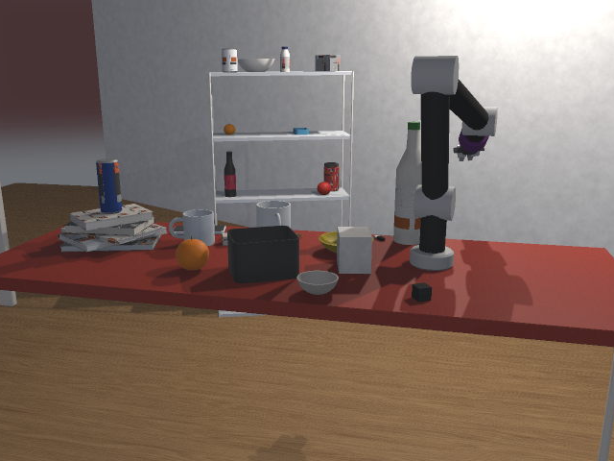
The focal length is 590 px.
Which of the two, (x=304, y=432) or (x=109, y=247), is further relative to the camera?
(x=304, y=432)

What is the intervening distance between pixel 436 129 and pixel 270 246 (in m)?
0.410

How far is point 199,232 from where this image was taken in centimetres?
147.2

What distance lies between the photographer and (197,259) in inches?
50.51

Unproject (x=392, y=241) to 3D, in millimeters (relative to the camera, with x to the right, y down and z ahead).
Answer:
(220, 28, 1534)

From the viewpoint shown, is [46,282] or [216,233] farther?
[216,233]

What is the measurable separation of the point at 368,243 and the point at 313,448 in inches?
43.31

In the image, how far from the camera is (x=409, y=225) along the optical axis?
4.896 ft

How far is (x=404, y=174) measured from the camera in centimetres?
146.5

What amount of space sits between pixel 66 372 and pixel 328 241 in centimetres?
167.7

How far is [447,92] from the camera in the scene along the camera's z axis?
1.150 m

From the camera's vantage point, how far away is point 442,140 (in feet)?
3.977

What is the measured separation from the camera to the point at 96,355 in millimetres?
2737

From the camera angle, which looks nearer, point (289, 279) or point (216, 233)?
point (289, 279)

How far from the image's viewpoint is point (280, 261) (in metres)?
1.245

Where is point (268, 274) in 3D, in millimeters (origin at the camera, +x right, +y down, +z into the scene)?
(-81, 92, 1245)

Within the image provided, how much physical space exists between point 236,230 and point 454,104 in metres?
0.543
